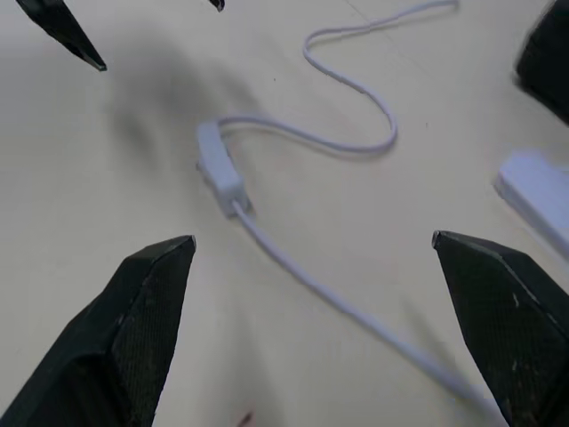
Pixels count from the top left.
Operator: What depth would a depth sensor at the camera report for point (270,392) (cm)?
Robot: 14.4
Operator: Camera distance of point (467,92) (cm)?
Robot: 29.3
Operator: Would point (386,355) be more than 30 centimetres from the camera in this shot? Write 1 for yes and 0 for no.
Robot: 0
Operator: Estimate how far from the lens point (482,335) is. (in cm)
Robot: 7.9
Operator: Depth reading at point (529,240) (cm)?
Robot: 20.2
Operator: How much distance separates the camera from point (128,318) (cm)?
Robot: 6.2
